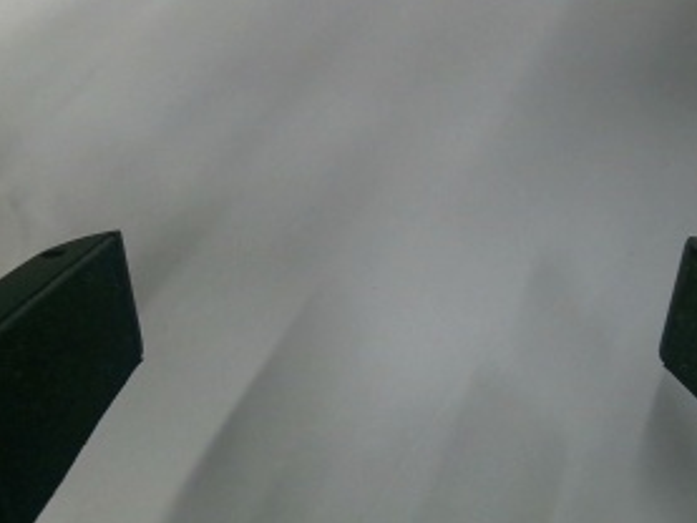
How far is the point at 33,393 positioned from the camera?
0.226ft

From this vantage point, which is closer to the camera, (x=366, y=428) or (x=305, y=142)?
(x=366, y=428)

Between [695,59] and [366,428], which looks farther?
[695,59]

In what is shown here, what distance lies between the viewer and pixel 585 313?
0.129 meters

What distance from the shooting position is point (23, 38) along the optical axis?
0.206 m

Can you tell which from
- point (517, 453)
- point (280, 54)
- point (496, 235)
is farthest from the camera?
point (280, 54)

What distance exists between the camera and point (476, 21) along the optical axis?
187 millimetres

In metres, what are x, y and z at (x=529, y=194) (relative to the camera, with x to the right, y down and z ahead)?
(0.050, -0.018, 0.148)

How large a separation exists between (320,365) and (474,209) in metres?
0.059

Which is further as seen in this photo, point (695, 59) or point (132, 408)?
point (695, 59)

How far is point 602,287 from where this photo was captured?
0.433 ft

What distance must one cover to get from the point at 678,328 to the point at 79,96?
187 millimetres

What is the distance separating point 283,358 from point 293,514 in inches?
1.36

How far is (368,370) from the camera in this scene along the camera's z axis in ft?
0.415

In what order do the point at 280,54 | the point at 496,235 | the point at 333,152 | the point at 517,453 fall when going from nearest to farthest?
the point at 517,453 < the point at 496,235 < the point at 333,152 < the point at 280,54

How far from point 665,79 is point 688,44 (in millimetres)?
19

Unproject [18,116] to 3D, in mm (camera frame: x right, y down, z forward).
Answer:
(-109, -48, 184)

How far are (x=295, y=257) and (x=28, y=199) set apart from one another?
0.085 meters

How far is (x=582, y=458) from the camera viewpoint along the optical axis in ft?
0.367

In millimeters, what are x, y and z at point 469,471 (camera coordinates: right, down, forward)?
(25, 44, 113)

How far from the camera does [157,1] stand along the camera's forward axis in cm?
21.0

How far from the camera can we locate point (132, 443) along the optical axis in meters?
0.123

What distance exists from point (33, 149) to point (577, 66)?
0.573ft
